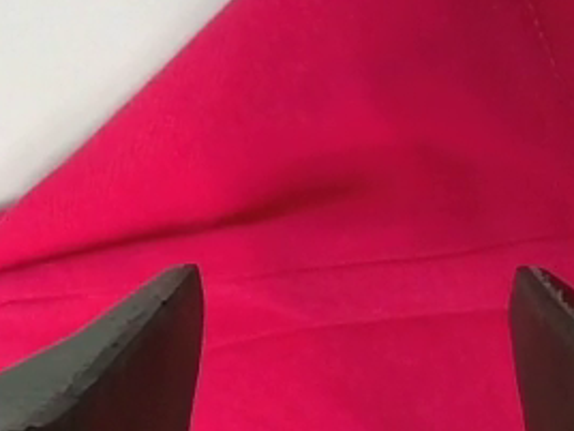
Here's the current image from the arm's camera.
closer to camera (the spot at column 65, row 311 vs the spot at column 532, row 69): the spot at column 532, row 69
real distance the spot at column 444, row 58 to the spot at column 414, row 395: 99 millimeters
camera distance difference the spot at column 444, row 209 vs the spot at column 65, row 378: 106 millimeters
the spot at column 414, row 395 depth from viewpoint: 233 millimeters
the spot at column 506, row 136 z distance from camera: 188 millimeters
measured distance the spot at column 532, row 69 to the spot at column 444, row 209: 42 millimeters
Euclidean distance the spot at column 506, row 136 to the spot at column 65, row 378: 125 millimeters
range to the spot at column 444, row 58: 190 millimeters
